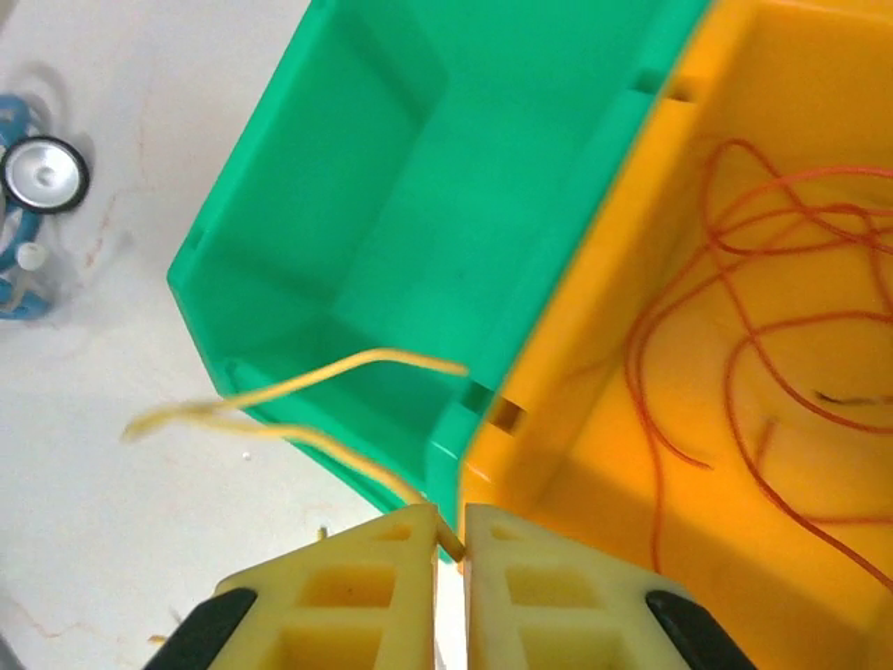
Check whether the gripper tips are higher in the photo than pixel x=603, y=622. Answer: yep
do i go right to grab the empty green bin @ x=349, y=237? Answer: nope
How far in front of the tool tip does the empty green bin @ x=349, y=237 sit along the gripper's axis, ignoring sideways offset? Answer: approx. 16.0 cm
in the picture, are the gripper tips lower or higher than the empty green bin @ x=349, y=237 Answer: lower
